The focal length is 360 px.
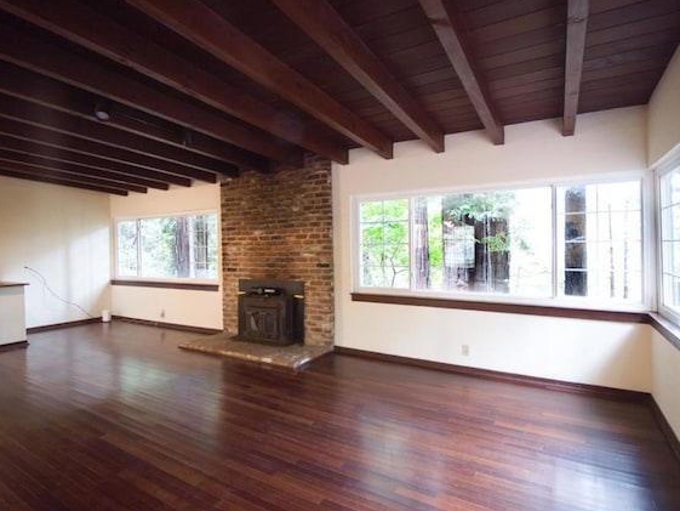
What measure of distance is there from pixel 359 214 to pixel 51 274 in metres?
5.45

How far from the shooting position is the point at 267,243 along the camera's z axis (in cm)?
506

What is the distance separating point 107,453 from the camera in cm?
238

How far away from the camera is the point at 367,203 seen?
179 inches

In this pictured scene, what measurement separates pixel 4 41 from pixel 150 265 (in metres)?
4.96

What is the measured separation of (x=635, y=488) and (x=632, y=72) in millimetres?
2683

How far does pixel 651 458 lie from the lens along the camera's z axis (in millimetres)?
2278

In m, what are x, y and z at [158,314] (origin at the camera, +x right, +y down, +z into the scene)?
(-3.19, 1.04, 6.34)

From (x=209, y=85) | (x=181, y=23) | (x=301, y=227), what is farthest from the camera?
(x=301, y=227)

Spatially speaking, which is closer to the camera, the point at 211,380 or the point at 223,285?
the point at 211,380

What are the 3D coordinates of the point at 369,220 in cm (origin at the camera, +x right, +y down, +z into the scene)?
(36, -44, 454)

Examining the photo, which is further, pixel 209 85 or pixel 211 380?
pixel 211 380

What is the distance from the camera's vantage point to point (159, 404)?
10.2ft

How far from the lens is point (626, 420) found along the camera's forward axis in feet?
9.07

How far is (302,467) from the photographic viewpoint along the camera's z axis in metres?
2.22

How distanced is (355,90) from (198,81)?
46.4 inches

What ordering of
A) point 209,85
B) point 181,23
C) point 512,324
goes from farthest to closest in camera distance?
point 512,324, point 209,85, point 181,23

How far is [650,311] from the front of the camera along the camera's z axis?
309 centimetres

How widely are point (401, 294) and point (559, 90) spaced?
8.08ft

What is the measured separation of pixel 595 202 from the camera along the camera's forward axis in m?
3.34

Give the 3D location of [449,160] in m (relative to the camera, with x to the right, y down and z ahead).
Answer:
(1.18, -1.03, 3.92)

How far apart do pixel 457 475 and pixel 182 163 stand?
4.27m
